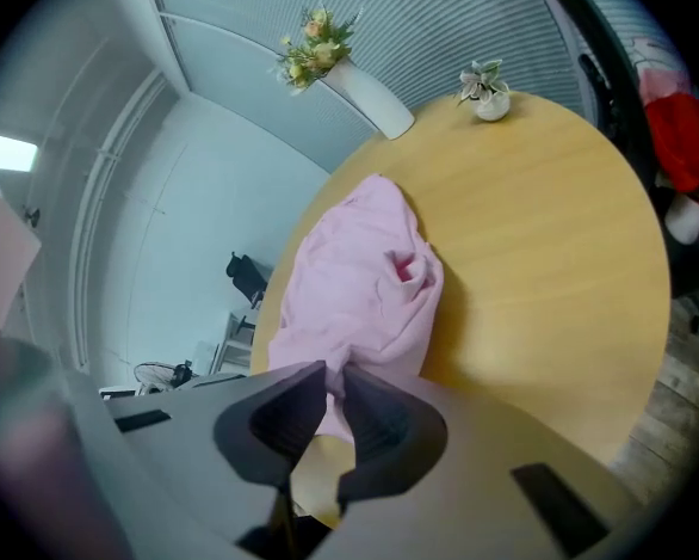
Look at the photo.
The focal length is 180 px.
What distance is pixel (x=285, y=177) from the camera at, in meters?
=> Around 1.819 meters.
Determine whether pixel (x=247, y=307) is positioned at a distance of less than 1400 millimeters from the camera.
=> no
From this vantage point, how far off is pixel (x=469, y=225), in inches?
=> It's roughly 6.9 inches from the lens.
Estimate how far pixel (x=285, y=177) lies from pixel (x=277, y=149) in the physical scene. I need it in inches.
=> Best guess: 13.1 inches.
